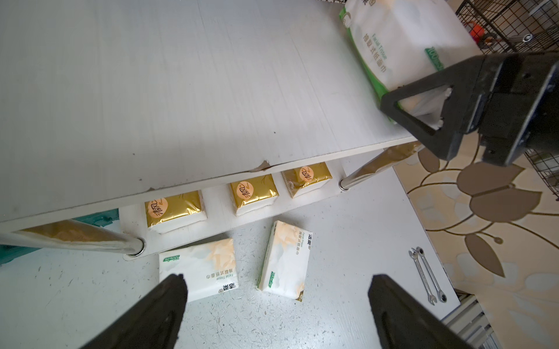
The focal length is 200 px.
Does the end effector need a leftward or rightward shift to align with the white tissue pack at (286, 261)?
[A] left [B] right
B

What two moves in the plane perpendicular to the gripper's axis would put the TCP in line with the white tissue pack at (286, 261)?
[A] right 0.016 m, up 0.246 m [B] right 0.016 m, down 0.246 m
B

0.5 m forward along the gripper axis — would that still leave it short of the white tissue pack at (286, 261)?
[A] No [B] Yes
A

